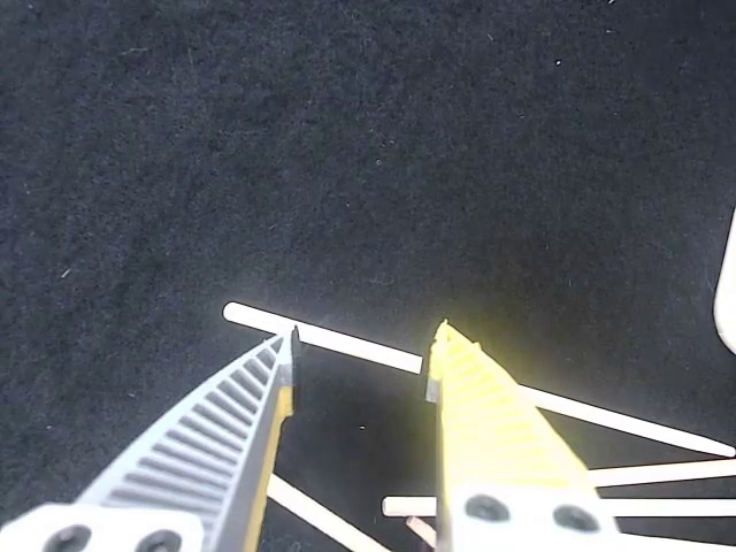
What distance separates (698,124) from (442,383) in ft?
0.572

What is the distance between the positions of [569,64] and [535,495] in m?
0.175

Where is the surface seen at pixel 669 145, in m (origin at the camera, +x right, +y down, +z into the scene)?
(0.124, -0.049, 0.206)

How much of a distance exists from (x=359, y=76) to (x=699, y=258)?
0.483ft

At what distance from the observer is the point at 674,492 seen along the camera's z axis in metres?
0.190

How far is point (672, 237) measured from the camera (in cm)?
20.1

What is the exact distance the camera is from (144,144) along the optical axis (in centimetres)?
16.4

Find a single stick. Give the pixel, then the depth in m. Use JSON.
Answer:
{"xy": [334, 337], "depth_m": 0.169}

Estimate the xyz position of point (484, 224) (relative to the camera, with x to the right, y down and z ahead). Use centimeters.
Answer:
(4.6, -1.6, 18.6)

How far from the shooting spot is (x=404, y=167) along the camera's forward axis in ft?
0.597

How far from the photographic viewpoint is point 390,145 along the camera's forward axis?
18.2cm

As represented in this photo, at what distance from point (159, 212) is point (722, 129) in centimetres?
21.9

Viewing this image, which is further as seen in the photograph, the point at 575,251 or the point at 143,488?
the point at 575,251

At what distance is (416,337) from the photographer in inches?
6.91

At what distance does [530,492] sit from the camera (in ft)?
0.260

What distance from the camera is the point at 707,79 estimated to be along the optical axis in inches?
8.41

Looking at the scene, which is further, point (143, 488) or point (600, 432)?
point (600, 432)
